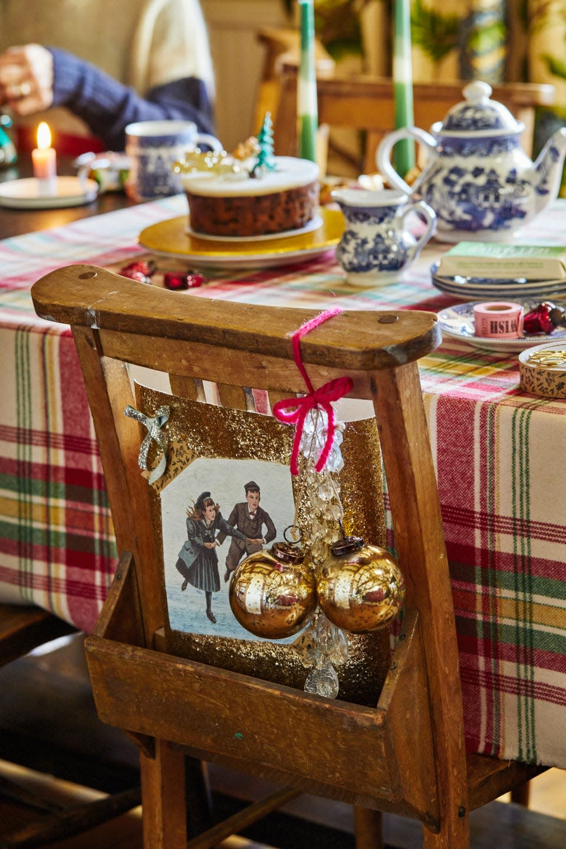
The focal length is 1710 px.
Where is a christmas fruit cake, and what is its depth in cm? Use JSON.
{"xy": [249, 194], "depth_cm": 239.0}
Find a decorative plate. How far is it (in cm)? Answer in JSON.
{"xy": [244, 250], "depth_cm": 237.3}
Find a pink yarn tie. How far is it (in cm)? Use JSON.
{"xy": [312, 397], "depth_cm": 162.2}
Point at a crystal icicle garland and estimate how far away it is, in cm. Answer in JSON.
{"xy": [322, 536], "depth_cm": 170.8}
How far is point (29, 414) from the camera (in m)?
2.190
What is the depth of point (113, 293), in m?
1.733
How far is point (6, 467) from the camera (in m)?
2.231
